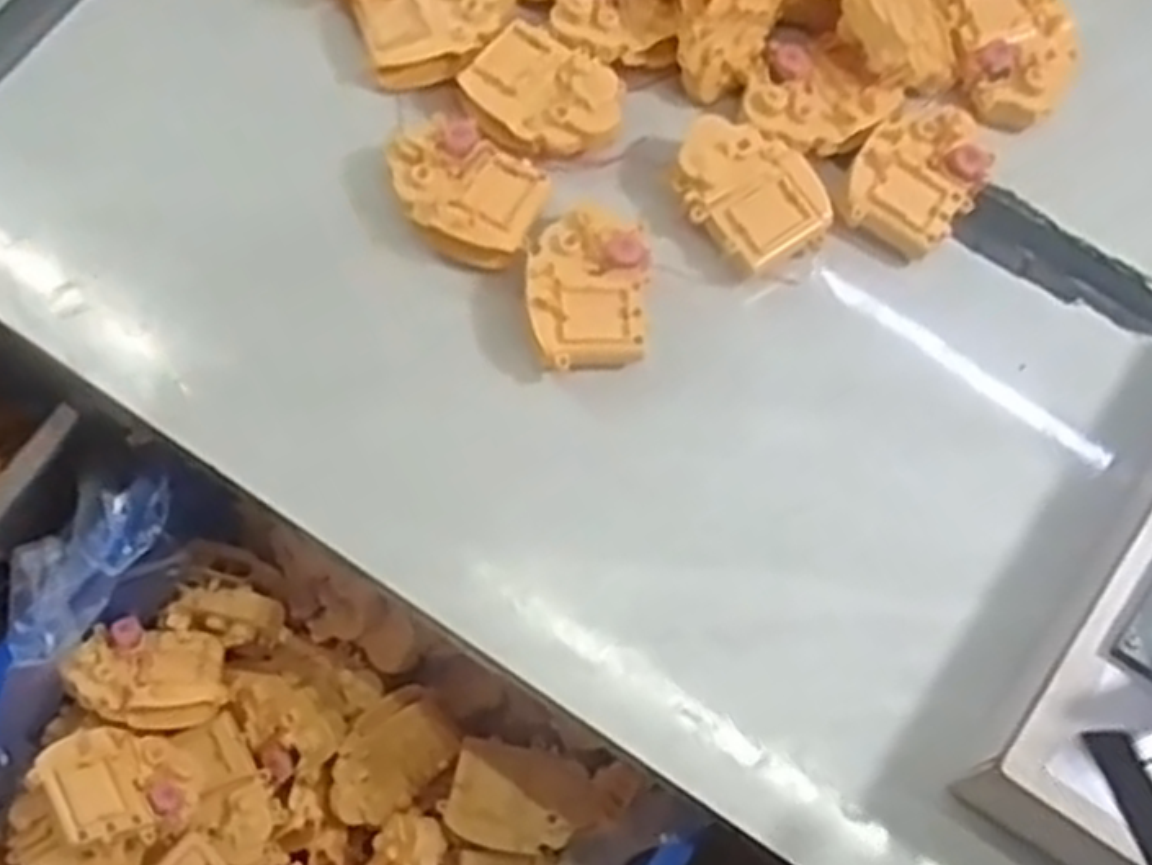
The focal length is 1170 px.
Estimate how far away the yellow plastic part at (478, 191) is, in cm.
69.9
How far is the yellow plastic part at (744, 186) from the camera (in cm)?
70.1
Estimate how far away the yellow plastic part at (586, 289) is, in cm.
68.9
